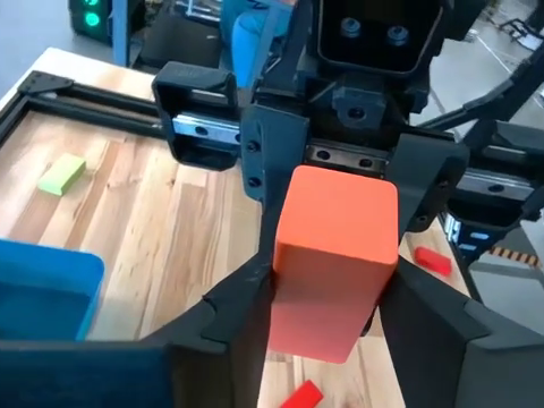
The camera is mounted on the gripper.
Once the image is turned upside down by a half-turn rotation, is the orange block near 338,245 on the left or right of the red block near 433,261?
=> right
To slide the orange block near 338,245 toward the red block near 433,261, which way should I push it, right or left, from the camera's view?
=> right
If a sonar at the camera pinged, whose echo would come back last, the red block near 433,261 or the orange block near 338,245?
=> the red block
